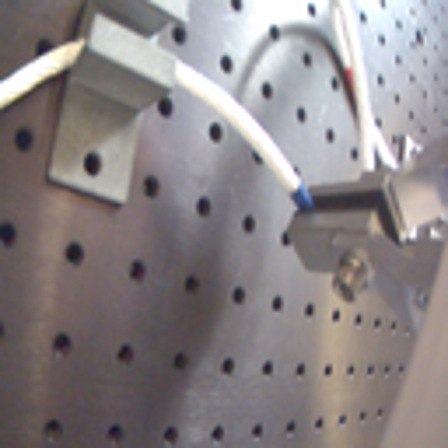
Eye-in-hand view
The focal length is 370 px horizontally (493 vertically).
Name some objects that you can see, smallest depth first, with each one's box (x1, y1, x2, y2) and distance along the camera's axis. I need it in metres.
1. white cable: [0, 38, 84, 108], 0.103 m
2. metal connector block: [49, 7, 175, 203], 0.106 m
3. white cable: [332, 0, 399, 172], 0.191 m

